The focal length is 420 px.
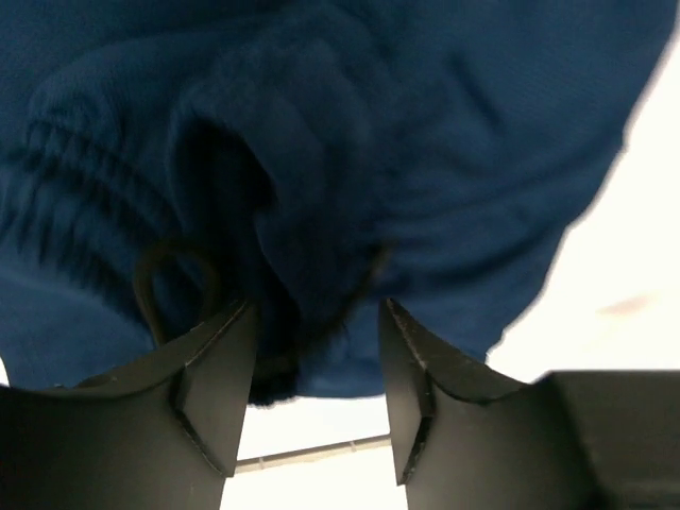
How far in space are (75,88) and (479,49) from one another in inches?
5.26

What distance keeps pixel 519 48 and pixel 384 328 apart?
0.11m

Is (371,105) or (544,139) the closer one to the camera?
(371,105)

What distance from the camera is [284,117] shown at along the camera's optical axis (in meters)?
0.13

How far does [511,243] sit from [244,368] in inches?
5.83

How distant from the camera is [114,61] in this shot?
0.422 ft

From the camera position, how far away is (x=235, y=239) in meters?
0.16

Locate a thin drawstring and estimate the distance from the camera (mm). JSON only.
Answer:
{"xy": [141, 287], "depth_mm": 159}

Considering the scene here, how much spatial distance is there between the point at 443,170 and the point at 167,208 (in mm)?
110

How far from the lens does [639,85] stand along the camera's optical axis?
16.2 centimetres

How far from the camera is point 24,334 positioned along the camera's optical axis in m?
0.20

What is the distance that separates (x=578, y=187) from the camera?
0.635 feet

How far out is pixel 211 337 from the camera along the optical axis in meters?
0.10

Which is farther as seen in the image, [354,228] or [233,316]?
[354,228]

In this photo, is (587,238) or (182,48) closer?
(182,48)

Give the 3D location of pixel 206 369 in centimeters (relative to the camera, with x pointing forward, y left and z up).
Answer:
(8.9, 2.7, -2.4)

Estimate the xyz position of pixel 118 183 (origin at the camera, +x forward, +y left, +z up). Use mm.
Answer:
(151, 78, 28)

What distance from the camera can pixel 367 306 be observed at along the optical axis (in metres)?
0.20
